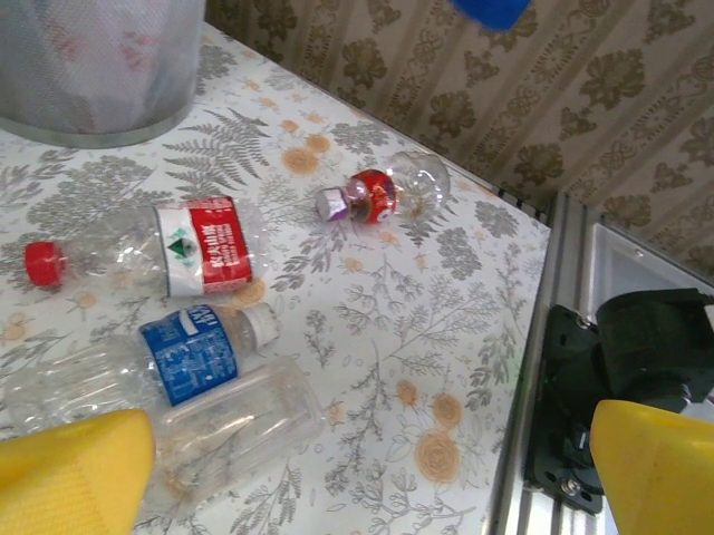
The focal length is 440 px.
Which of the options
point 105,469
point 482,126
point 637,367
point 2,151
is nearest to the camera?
point 105,469

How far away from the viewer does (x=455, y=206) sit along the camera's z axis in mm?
530

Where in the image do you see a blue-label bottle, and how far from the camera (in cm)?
(190, 351), 27.2 cm

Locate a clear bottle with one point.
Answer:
[223, 424]

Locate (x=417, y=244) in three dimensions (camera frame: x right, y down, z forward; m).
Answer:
(0.062, -0.026, 0.475)

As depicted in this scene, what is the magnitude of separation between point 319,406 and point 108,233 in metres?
0.23

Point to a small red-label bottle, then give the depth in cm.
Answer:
[374,195], 42.3 cm

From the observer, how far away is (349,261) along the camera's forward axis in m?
0.43

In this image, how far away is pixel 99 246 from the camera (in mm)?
356

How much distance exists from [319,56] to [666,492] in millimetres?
655

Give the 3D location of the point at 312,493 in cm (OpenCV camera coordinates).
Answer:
(-3.4, 16.1, 30.8)

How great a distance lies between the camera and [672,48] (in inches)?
17.95

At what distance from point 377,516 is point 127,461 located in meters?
0.27

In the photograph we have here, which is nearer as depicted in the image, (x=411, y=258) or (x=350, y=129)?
(x=411, y=258)

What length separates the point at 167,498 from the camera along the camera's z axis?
27.9 cm

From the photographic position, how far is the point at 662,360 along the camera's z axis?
0.968 ft

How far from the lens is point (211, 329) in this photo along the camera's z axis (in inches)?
11.12

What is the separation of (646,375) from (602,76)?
0.36m

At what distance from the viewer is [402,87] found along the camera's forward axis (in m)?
0.60

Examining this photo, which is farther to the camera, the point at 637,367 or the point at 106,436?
the point at 637,367
